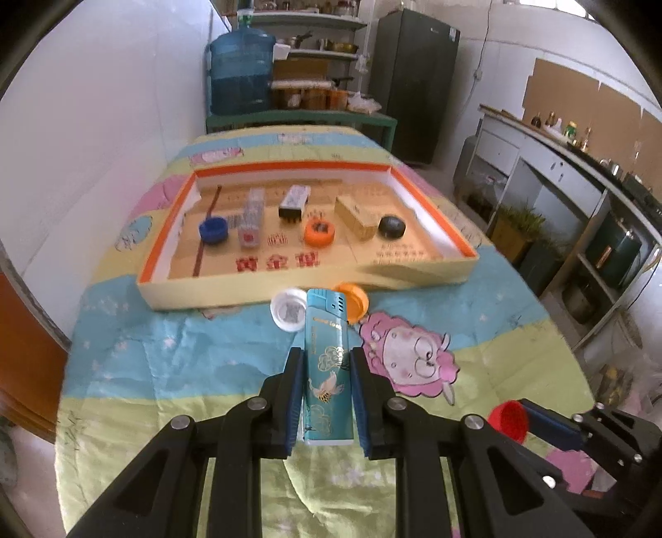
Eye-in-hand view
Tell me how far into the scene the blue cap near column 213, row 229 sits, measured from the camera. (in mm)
230
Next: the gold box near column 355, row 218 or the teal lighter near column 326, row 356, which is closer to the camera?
teal lighter
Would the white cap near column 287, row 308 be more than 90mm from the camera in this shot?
Yes.
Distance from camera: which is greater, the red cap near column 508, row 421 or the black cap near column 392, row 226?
black cap
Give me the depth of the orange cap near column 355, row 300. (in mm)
195
